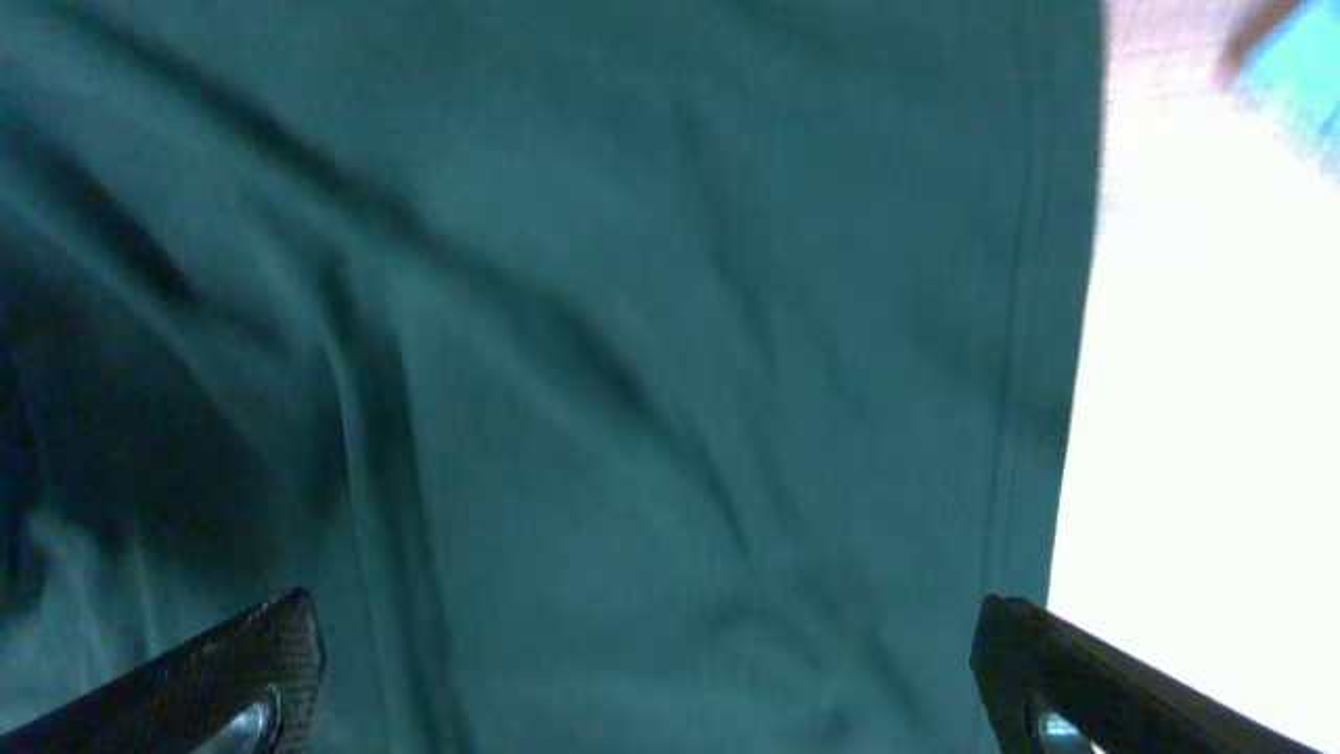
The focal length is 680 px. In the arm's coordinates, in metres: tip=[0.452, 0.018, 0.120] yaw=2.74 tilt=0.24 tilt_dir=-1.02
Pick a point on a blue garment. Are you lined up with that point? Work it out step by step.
Blue garment: pixel (1305, 68)
Where the gripper would land: (744, 372)
Offset right in the picture: about 0.129 m
Offset up in the picture: about 0.085 m
Picture right, in the arm's axes = (cos(yaw), sin(yaw)) = (cos(2.74), sin(2.74)) = (-0.920, 0.391)
Picture up, in the arm's axes = (-sin(yaw), cos(yaw)) = (-0.391, -0.920)
Move = offset right * picture right + offset up * picture up = 0.129 * (-0.920, 0.391) + 0.085 * (-0.391, -0.920) = (-0.152, -0.028) m
Goal = tip + move = (0.452, 0.018) + (-0.152, -0.028) = (0.300, -0.010) m
Length of the move = sqrt((-0.152)^2 + (-0.028)^2) = 0.155 m
Lined up (within 0.02 m)? 0.155 >= 0.02, so no
